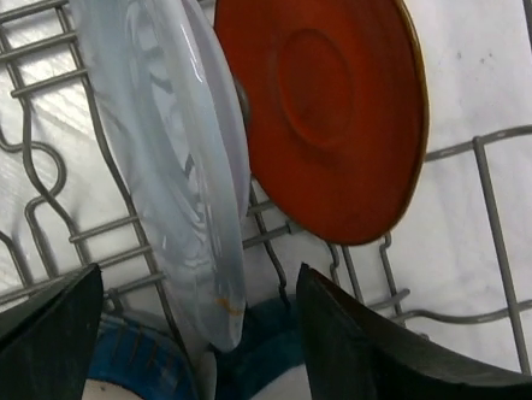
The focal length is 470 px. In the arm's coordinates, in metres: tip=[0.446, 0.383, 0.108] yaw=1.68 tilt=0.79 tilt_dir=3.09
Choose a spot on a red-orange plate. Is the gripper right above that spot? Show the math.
Red-orange plate: pixel (315, 29)
Spot straight below the gripper: (177, 239)
Offset right in the image ≈ 0.042 m
Offset up in the image ≈ 0.081 m
Image right, in the arm's axes = (cos(yaw), sin(yaw)) = (cos(1.68), sin(1.68)) = (-0.109, 0.994)
Image up, in the arm's axes = (-sin(yaw), cos(yaw)) = (-0.994, -0.109)
Move = offset right × image right + offset up × image up = 0.042 × (-0.109, 0.994) + 0.081 × (-0.994, -0.109) = (-0.085, 0.033) m
Target = tip + move = (0.446, 0.383) + (-0.085, 0.033) = (0.361, 0.416) m
Length of the move = √((-0.085)² + 0.033²) = 0.091 m
Lined up (within 0.02 m)? 0.091 ≥ 0.02, so no
